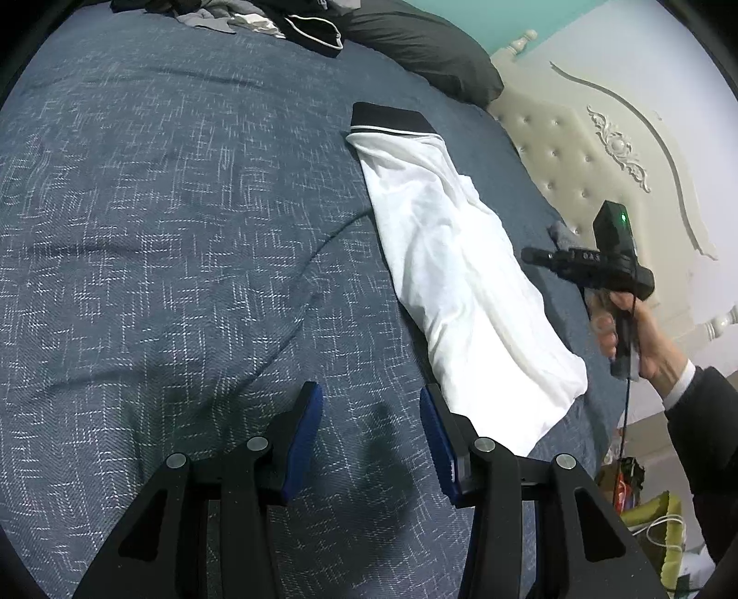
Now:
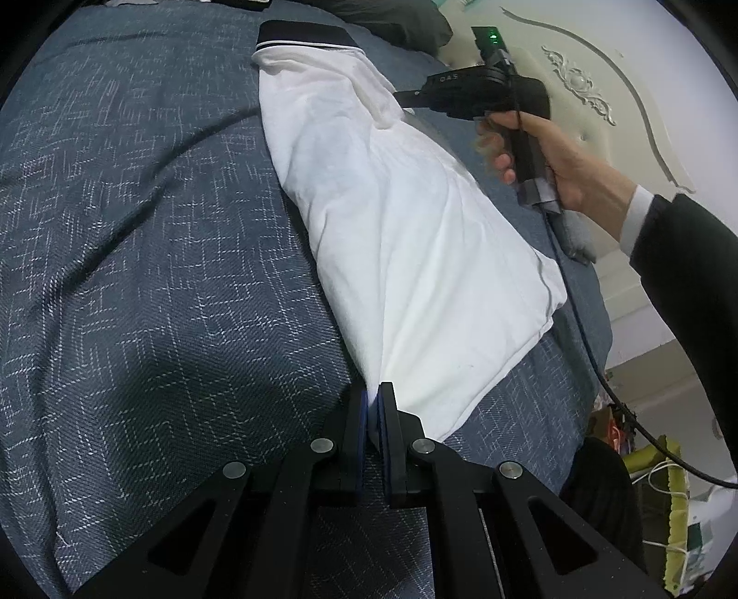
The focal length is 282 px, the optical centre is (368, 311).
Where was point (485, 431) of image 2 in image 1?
hidden
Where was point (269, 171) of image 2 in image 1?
[385, 283]
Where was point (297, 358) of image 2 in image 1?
[417, 443]
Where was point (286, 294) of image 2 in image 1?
[405, 396]
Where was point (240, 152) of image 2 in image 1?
[360, 261]
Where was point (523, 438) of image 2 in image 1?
hidden
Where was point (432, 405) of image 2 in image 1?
hidden
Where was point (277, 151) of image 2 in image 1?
[396, 264]
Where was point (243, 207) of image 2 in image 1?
[371, 321]
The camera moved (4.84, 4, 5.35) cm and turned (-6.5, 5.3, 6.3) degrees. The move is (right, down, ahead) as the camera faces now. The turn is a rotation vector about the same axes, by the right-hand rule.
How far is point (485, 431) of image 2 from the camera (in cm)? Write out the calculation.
Same point in image 1: hidden, so can't triangulate
Depth by eye: about 14.9 cm
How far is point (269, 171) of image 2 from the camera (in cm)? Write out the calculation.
Same point in image 1: (385, 283)
Lens distortion: too large to triangulate
Depth by eye: about 14.4 cm
